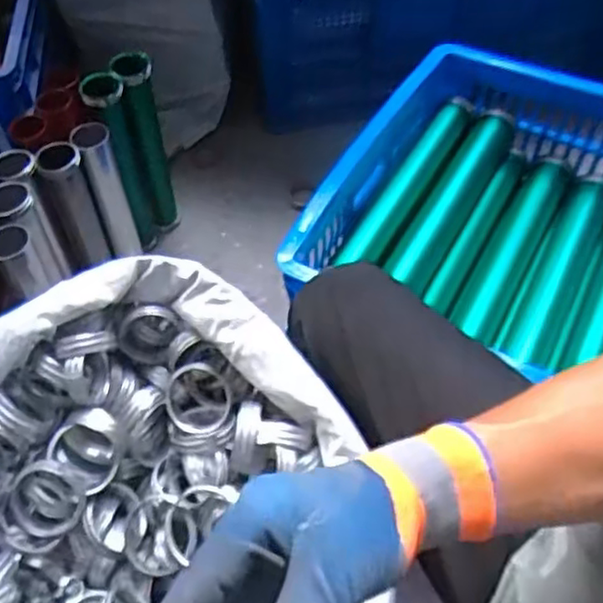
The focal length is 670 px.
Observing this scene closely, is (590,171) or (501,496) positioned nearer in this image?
(501,496)

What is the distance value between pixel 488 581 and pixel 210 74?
3.068 feet

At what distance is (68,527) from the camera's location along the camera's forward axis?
1.810ft

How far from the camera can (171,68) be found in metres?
1.15

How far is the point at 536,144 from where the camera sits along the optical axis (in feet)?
3.00

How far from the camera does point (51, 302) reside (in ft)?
1.77

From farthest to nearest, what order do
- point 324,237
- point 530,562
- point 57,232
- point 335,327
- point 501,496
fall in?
point 57,232, point 324,237, point 335,327, point 530,562, point 501,496

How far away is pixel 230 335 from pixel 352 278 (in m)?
0.12

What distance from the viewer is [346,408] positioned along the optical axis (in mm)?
534

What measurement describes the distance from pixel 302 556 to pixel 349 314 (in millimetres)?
255

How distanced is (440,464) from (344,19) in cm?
94.9

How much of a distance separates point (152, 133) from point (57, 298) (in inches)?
22.96

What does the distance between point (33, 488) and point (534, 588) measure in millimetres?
369

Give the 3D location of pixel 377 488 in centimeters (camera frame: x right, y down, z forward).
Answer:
(3.6, 9.0, 35.9)

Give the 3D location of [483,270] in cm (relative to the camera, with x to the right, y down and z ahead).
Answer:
(24.2, -4.7, 94.8)

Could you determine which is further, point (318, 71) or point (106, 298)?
point (318, 71)

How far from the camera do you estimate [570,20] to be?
1.24 m

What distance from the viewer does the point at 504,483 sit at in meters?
0.39

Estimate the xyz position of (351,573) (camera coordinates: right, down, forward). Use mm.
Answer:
(20, 120, 331)

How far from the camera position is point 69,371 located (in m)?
0.55

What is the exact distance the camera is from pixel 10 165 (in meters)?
0.82

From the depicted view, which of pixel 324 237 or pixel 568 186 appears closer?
pixel 324 237

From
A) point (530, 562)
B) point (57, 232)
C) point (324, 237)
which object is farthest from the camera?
point (57, 232)
